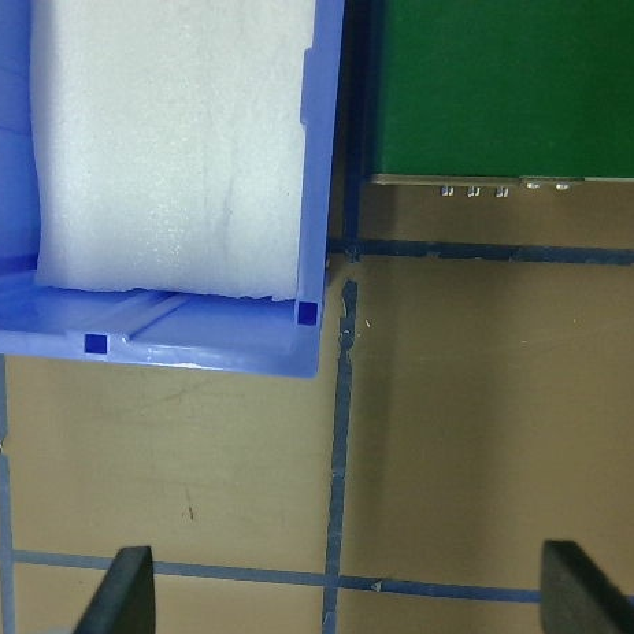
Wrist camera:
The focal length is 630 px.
<question>gripper has to go right for the white foam at [169, 130]? (yes/no)</question>
<answer>No.</answer>
<question>How far must I push the gripper forward so the fingertips line up with the white foam at [169, 130]? No need to be exact.</question>
<answer>About 240mm.</answer>
